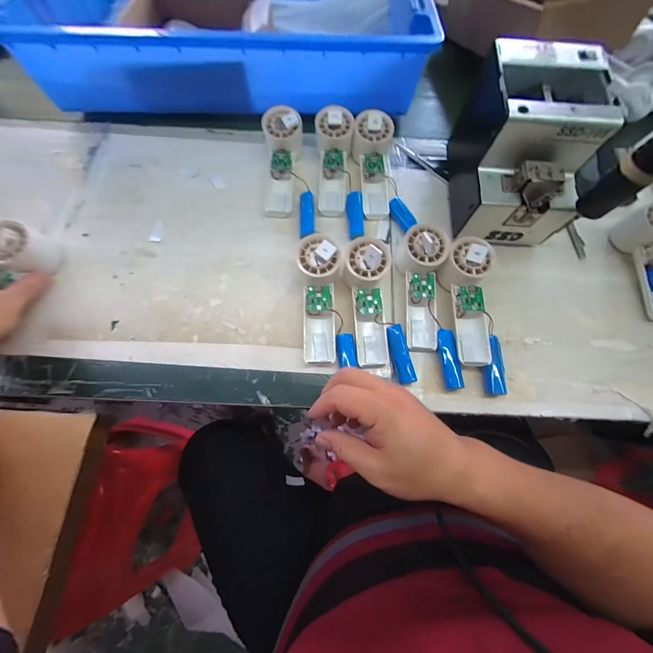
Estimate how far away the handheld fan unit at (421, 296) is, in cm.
35.8
